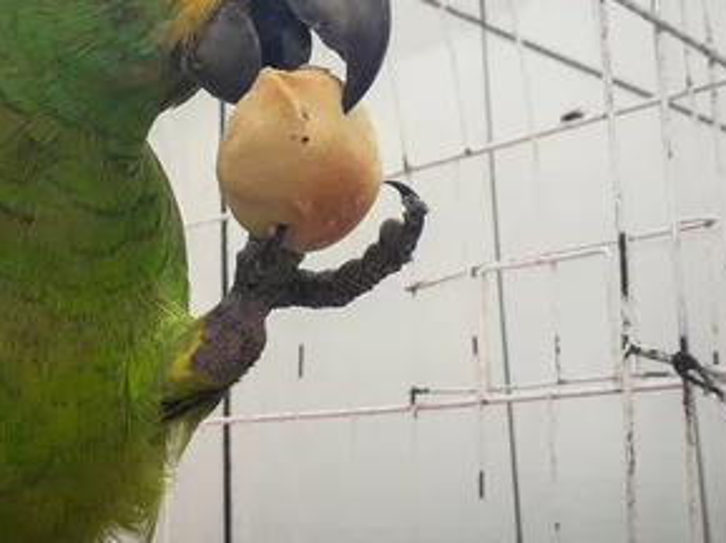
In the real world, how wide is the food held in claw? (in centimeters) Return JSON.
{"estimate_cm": 4.2}
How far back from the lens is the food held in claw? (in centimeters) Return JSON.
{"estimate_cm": 36.5}
